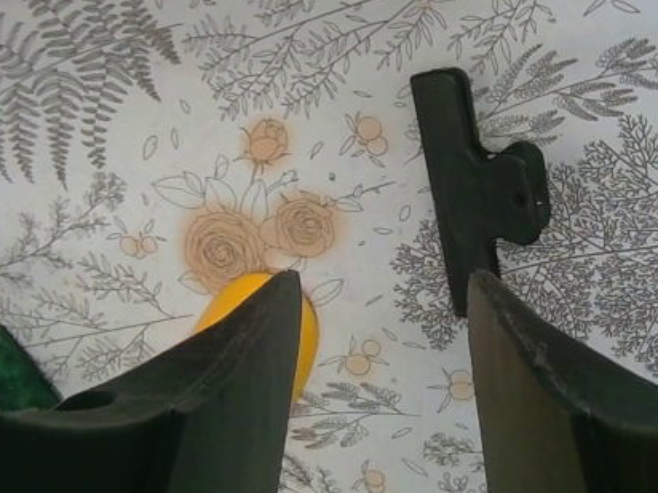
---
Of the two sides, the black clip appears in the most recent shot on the right.
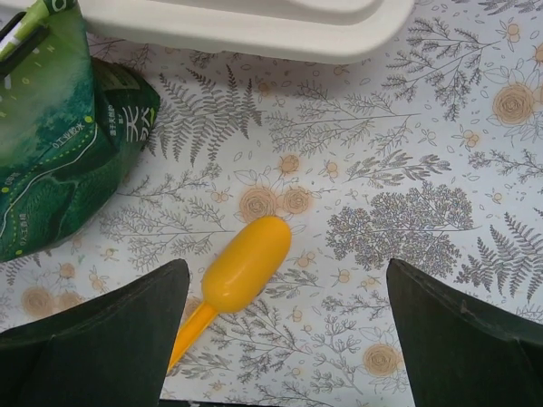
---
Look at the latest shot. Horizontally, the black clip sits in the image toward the left.
